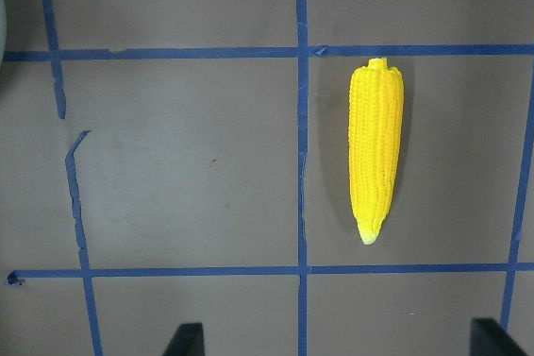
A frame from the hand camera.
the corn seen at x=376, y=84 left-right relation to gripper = right
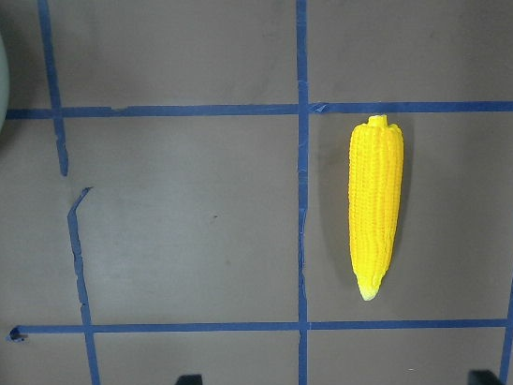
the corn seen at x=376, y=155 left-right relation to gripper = right
